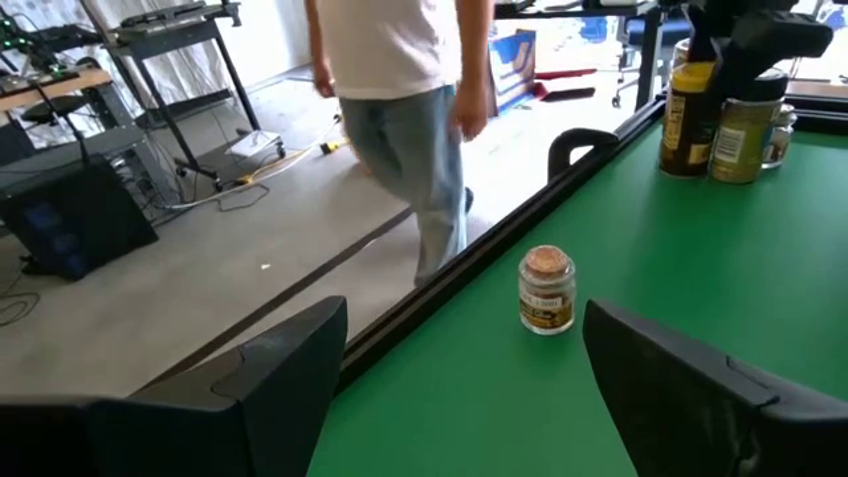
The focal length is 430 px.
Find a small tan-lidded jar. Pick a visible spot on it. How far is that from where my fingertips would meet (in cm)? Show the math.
Where the fingertips would meet: at (467, 317), depth ≈ 11.0 cm
Small tan-lidded jar: at (543, 292), depth ≈ 30.2 cm
Ahead = object depth - fingertip depth = 30.2 - 11.0 = 19.2 cm
Right of the fingertips ≈ 7.1 cm
Down from the fingertips ≈ 1.6 cm
Straight-line distance = √(ahead² + right² + down²) = √(19.2² + 7.1² + 1.6²) = 20.5 cm
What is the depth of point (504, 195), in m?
2.060
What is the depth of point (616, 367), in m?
0.090
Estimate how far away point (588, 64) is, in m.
3.204
